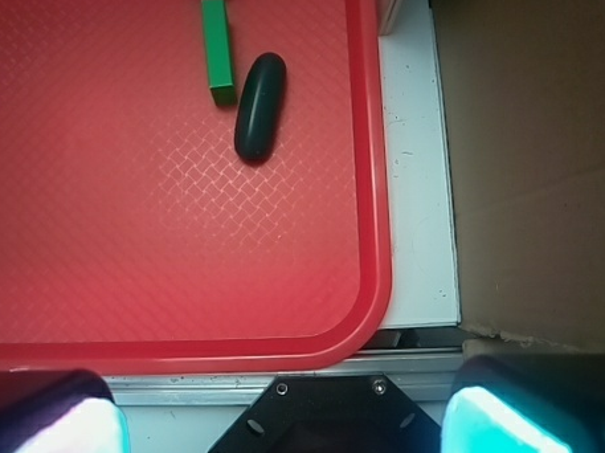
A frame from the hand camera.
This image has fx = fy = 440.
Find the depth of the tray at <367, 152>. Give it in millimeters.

308 millimeters

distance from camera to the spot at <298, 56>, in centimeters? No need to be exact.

32 centimeters

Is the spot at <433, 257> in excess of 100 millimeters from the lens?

yep

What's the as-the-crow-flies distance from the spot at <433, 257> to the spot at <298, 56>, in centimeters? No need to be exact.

17 centimeters

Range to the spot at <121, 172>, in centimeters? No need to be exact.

30 centimeters

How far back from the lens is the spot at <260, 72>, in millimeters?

297 millimeters

